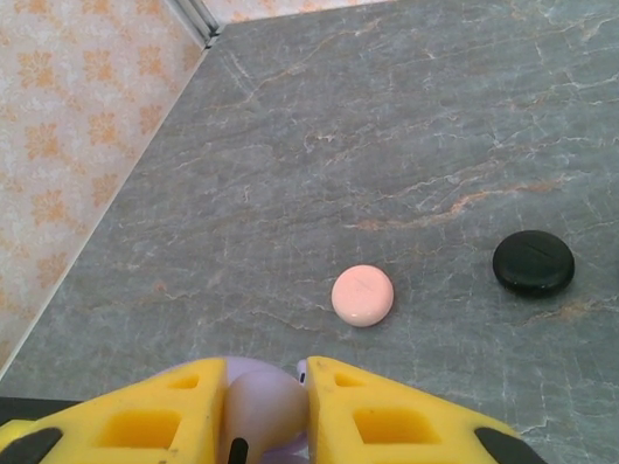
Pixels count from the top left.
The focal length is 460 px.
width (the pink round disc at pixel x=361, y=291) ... 48 mm
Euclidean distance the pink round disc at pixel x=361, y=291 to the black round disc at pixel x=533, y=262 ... 121 mm
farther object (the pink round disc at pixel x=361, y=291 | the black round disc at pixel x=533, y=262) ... the pink round disc
